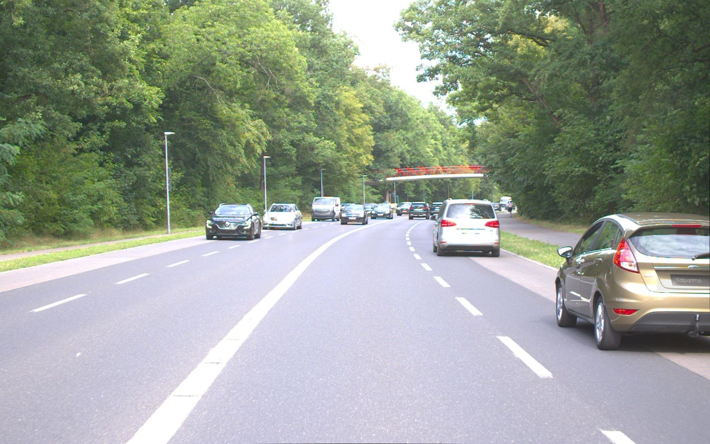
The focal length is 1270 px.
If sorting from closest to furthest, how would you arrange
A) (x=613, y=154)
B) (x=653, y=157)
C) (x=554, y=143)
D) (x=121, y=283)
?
(x=121, y=283) < (x=653, y=157) < (x=613, y=154) < (x=554, y=143)

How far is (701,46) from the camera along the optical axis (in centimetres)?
4394

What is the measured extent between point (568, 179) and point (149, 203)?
23755 millimetres

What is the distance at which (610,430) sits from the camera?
8660 millimetres

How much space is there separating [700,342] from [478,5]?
196 ft

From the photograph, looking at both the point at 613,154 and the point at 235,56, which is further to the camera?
the point at 235,56

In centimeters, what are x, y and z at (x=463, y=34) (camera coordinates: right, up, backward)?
(626, 1024, -7151)

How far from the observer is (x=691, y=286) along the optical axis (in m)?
11.9

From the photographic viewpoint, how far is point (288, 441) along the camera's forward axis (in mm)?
8100

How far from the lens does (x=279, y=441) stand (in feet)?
26.8

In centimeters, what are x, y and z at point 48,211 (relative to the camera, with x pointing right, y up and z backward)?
(-1269, 27, -5283)

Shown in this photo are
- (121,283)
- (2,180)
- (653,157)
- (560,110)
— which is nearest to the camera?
(121,283)

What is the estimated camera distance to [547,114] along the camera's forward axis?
79.0m

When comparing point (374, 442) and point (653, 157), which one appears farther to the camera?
point (653, 157)

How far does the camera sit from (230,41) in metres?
70.3

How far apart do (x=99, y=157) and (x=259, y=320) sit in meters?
44.5

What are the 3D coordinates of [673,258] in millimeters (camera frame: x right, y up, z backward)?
(3099, -391, -12215)

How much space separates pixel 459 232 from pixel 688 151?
12.1m

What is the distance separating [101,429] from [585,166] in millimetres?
56738

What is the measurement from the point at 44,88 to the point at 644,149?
2825 centimetres

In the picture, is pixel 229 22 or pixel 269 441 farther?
pixel 229 22

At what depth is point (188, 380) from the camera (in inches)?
417

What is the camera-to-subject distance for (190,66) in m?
73.0
